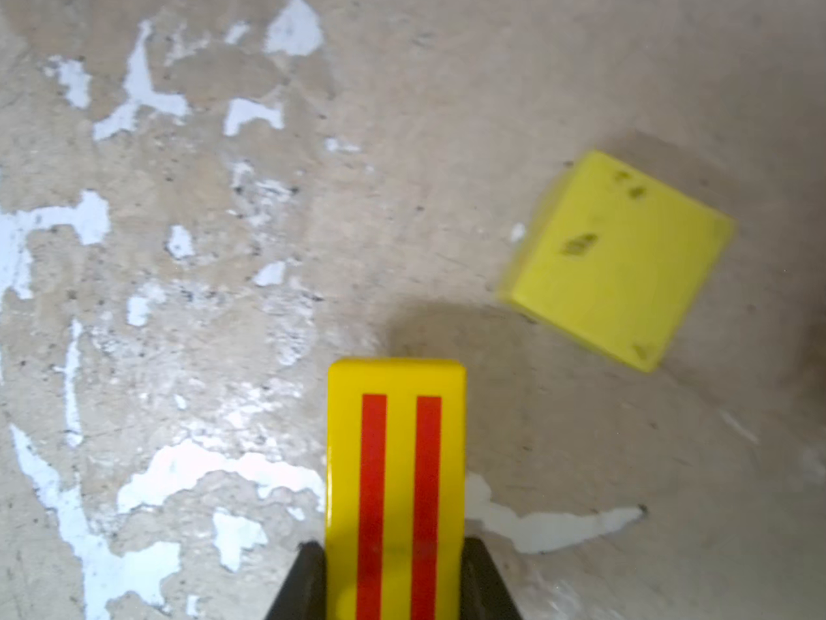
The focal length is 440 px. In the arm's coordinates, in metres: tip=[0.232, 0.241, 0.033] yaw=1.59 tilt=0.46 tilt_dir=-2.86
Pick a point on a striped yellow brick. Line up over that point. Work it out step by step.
Striped yellow brick: pixel (396, 504)
Spot straight below the gripper: (379, 570)
Offset right in the image: about 0.004 m
Offset up in the image: about 0.016 m
Image right, in the arm's axes = (cos(yaw), sin(yaw)) = (cos(1.59), sin(1.59)) = (-0.019, 1.000)
Image up, in the arm's axes = (-sin(yaw), cos(yaw)) = (-1.000, -0.019)
Move = offset right * image right + offset up * image up = 0.004 * (-0.019, 1.000) + 0.016 * (-1.000, -0.019) = (-0.016, 0.004) m
Goal = tip + move = (0.232, 0.241) + (-0.016, 0.004) = (0.216, 0.245) m
Length of the move = sqrt((-0.016)^2 + 0.004^2) = 0.016 m
Already lined up (within 0.02 m)? 0.016 < 0.02, so yes
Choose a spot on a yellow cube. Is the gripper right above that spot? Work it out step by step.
Yellow cube: pixel (616, 260)
Spot straight below the gripper: (379, 570)
Offset right in the image: about 0.045 m
Offset up in the image: about 0.060 m
Image right, in the arm's axes = (cos(yaw), sin(yaw)) = (cos(1.59), sin(1.59)) = (-0.019, 1.000)
Image up, in the arm's axes = (-sin(yaw), cos(yaw)) = (-1.000, -0.019)
Move = offset right * image right + offset up * image up = 0.045 * (-0.019, 1.000) + 0.060 * (-1.000, -0.019) = (-0.061, 0.044) m
Goal = tip + move = (0.232, 0.241) + (-0.061, 0.044) = (0.171, 0.285) m
Length of the move = sqrt((-0.061)^2 + 0.044^2) = 0.075 m
Lined up (within 0.02 m)? 0.075 >= 0.02, so no
